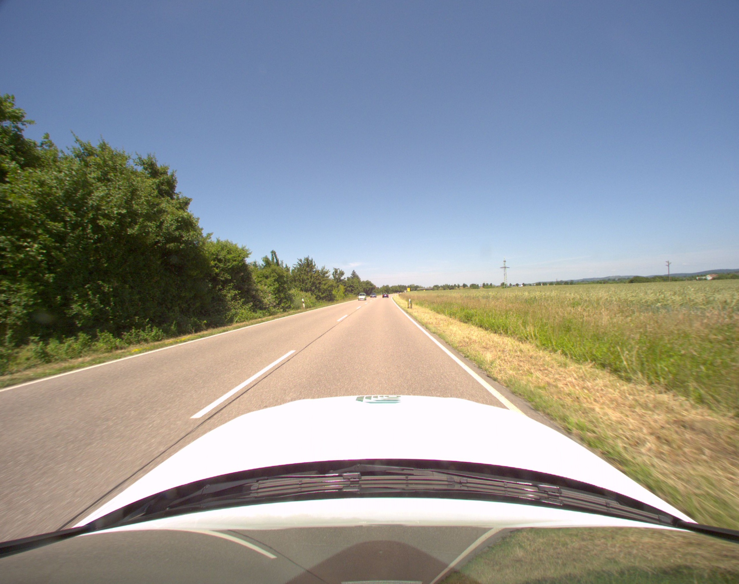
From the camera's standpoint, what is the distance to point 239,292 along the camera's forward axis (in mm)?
19906

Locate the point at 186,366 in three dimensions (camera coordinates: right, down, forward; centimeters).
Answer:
(-408, 162, 599)

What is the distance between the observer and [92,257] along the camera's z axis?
9.28 metres

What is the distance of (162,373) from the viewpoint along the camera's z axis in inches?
217

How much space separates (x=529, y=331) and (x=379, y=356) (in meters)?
4.40

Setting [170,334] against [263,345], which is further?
[170,334]

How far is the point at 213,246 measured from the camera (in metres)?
18.6

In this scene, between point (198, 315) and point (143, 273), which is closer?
point (143, 273)

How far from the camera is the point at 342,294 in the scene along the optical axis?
228 ft

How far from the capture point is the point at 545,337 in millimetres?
7208

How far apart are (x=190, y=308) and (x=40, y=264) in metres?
6.56

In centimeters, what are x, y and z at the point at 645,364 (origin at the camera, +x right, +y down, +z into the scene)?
(434, 116, 442)

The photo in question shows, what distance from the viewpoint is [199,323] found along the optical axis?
43.1 ft

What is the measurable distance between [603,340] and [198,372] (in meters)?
8.19

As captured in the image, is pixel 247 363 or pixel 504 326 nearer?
pixel 247 363

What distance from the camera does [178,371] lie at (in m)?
5.57

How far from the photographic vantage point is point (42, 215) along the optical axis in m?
8.33

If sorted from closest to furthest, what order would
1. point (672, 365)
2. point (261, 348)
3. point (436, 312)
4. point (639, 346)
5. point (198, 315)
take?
1. point (672, 365)
2. point (639, 346)
3. point (261, 348)
4. point (198, 315)
5. point (436, 312)

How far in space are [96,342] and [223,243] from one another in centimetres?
1028

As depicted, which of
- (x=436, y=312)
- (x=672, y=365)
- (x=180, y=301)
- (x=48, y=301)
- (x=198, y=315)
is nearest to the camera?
(x=672, y=365)

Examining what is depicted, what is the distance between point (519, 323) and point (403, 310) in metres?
14.3

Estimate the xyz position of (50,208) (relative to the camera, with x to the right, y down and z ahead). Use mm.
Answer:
(-10656, -2636, 9079)

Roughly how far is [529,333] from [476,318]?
443 centimetres
